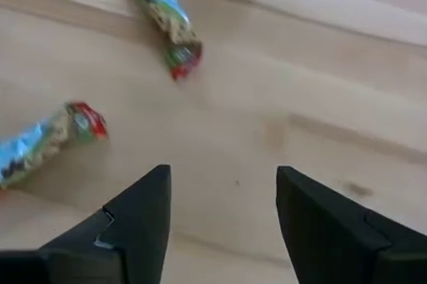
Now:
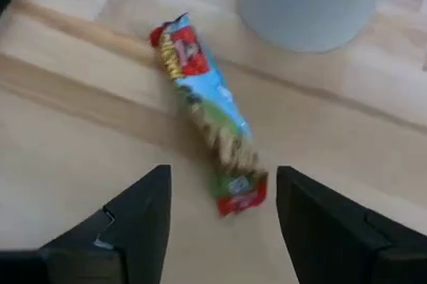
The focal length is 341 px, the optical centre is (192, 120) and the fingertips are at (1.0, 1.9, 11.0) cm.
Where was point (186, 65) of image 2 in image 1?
out of view
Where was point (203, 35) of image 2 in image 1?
out of view
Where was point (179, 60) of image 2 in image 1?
out of view
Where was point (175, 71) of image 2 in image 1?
out of view
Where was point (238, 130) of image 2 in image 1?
[182, 20]
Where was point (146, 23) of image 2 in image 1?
out of view
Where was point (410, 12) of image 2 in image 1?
out of view
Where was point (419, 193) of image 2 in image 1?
[304, 60]
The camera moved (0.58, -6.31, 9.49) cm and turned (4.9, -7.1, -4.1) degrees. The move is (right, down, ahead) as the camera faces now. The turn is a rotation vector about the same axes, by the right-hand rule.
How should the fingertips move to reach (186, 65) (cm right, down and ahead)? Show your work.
Same point in image 1: out of view, so can't triangulate
Depth by eye ≈ 20.5 cm
Right of the camera = (x − centre x) × depth / focal length = (186 − 192) × 20.5 / 341 = -0.4 cm
Down from the camera = (y − centre y) × depth / focal length = (65 − 120) × 20.5 / 341 = -3.3 cm
Offset = (right, down, depth) − fingertips = (-0.4, -3.3, 20.5) − (1.0, 1.9, 11.0) = (-1.4, -5.2, 9.5) cm
Is that point where the fingertips would close? no
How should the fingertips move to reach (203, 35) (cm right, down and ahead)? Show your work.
Same point in image 1: out of view, so can't triangulate
Depth by eye ≈ 23.6 cm
Right of the camera = (x − centre x) × depth / focal length = (203 − 192) × 23.6 / 341 = 0.8 cm
Down from the camera = (y − centre y) × depth / focal length = (35 − 120) × 23.6 / 341 = -5.9 cm
Offset = (right, down, depth) − fingertips = (0.8, -5.9, 23.6) − (1.0, 1.9, 11.0) = (-0.2, -7.8, 12.6) cm
Is that point where the fingertips would close? no
